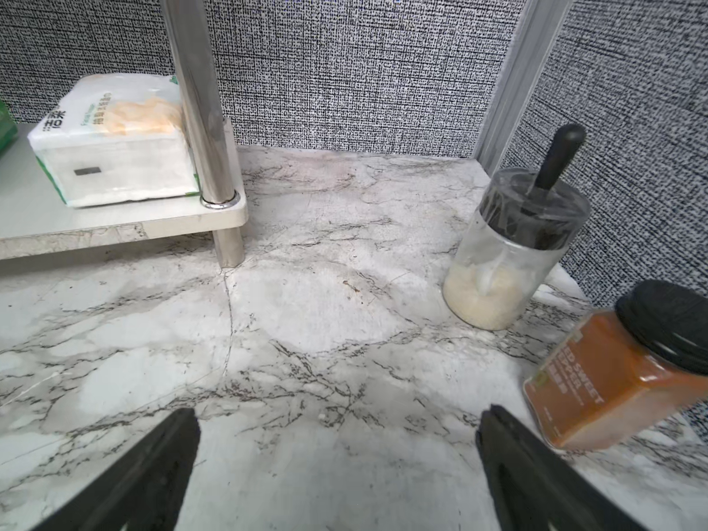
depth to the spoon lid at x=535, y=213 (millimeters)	190
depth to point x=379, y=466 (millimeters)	182
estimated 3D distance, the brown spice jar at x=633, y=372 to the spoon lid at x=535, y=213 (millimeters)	90
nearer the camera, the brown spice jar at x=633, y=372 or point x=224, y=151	brown spice jar at x=633, y=372
